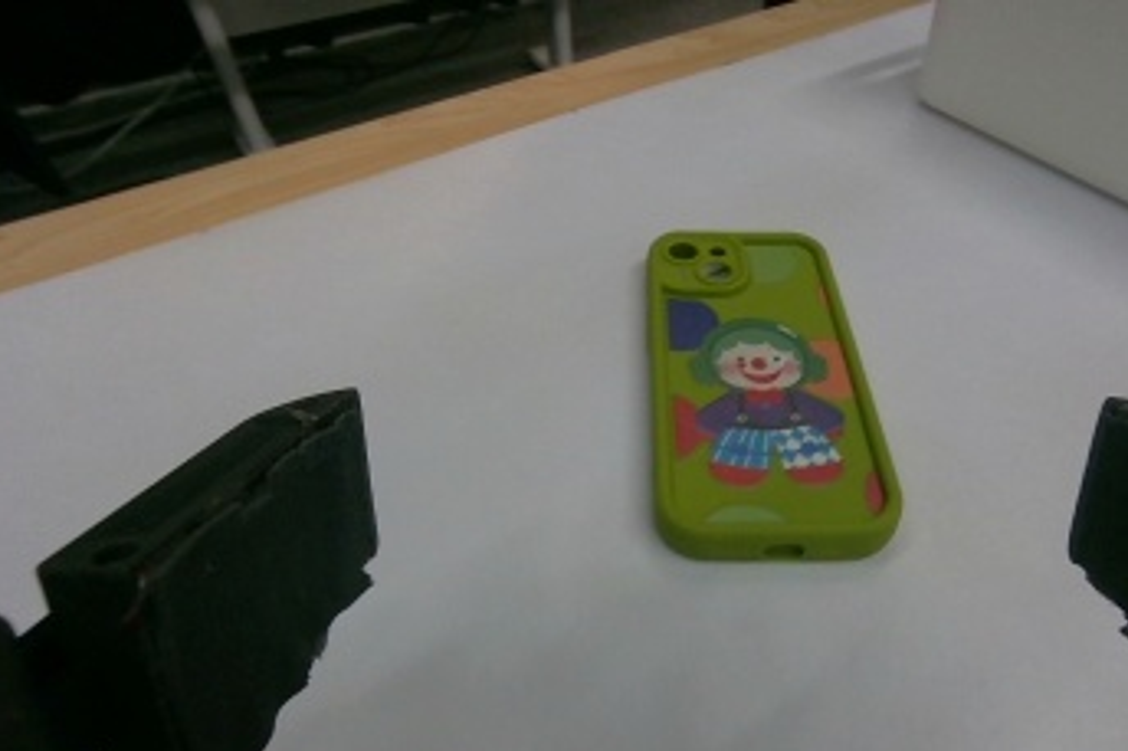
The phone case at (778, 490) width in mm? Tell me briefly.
The width of the phone case at (778, 490) is 73 mm.
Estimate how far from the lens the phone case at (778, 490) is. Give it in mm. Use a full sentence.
The distance from the camera to the phone case at (778, 490) comes out to 218 mm.
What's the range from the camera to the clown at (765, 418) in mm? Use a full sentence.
From the lens, the clown at (765, 418) is about 237 mm away.
